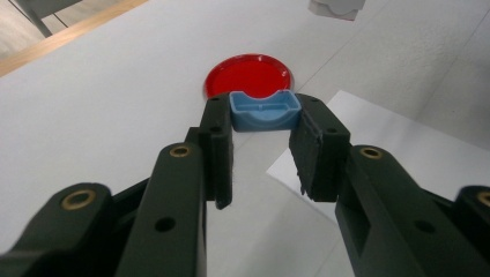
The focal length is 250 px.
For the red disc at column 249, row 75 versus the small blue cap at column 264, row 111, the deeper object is the red disc.
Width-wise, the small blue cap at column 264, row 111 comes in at 1.1 cm.
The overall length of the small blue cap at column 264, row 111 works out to 2.3 cm.
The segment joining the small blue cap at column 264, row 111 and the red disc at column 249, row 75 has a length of 14.9 cm.
